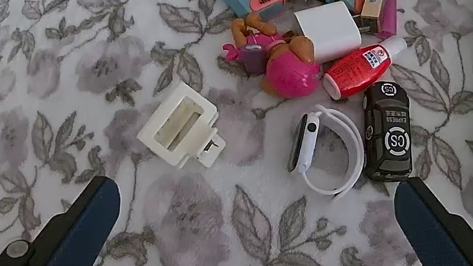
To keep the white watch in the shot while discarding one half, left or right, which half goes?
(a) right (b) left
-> b
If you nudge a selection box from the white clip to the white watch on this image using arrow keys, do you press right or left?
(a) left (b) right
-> b
